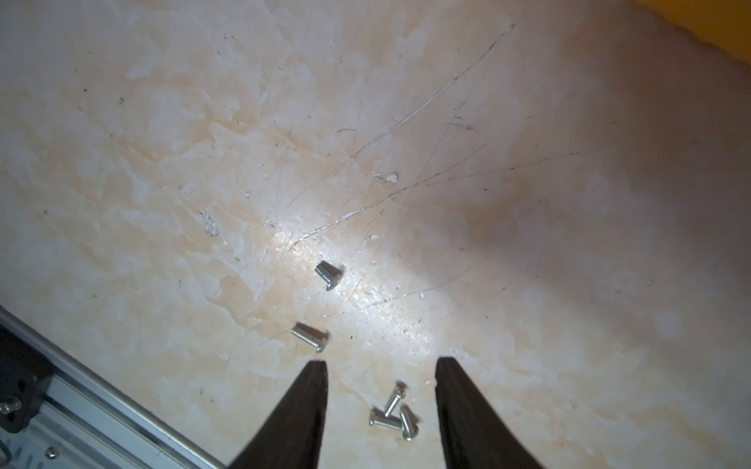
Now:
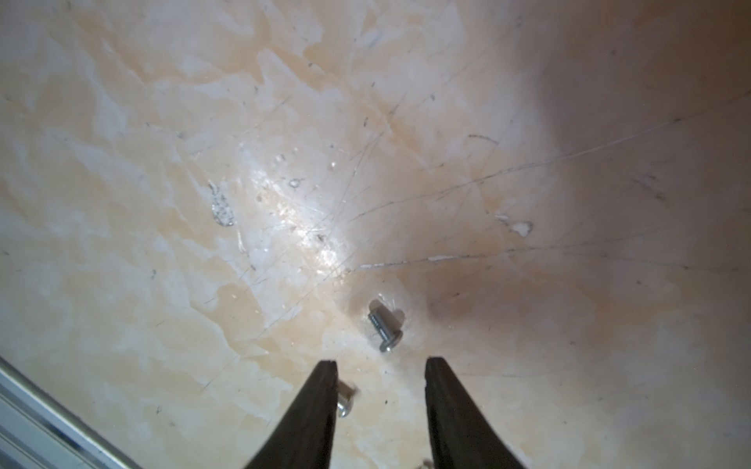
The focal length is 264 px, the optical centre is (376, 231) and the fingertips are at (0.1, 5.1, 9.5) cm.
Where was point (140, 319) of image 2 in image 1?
[177, 319]
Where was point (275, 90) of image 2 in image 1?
[223, 143]
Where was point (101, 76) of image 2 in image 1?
[132, 167]
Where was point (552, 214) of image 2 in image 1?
[407, 162]
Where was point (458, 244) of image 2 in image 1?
[356, 201]
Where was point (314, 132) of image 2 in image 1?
[250, 160]
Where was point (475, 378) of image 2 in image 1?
[406, 298]
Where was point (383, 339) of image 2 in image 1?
[327, 282]
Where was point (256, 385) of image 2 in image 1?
[260, 350]
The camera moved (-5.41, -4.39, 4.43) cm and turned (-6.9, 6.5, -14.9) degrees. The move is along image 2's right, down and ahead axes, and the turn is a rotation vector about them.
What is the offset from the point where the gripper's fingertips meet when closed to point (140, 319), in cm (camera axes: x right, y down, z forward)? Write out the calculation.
In image 1: (177, 319)
Lens distortion: small
Corrected for the turn = (177, 319) rotated by (6.9, -6.5, 14.9) degrees = (117, 231)
Parallax in y = 231 - 319 = -88 px
Pixels from centre = 231 - 231 = 0 px
Depth = (focal length × move down - pixels from centre × move ahead) / parallax = (264 × (-4.39) - 0 × 4.43) / (-88) = (-1158.96 - 0) / (-88) = -1158.96 / (-88) = 13.2 cm
Right of the camera ≈ -11.9 cm
Down from the camera ≈ 4.1 cm
From the fingertips = (right, down, depth) - fingertips = (-11.9, 4.1, 13.2) - (0.1, 5.1, 9.5) = (-12.0, -1.0, 3.7) cm
Between the fingers? no
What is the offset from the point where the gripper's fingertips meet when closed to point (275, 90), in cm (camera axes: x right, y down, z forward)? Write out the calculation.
In image 1: (223, 143)
Lens distortion: small
Corrected for the turn = (223, 143) rotated by (6.9, -6.5, 14.9) degrees = (206, 51)
Parallax in x = 206 - 275 = -69 px
Pixels from centre = 206 - 376 = -170 px
Depth = (focal length × move right - pixels from centre × move ahead) / parallax = (264 × (-5.41) - (-170) × 4.43) / (-69) = (-1428.24 - (-753.1)) / (-69) = -675.14 / (-69) = 9.8 cm
Right of the camera ≈ -3.8 cm
Down from the camera ≈ -4.9 cm
From the fingertips = (right, down, depth) - fingertips = (-3.8, -4.9, 9.8) - (0.1, 5.1, 9.5) = (-3.9, -10.0, 0.3) cm
Between the fingers? no
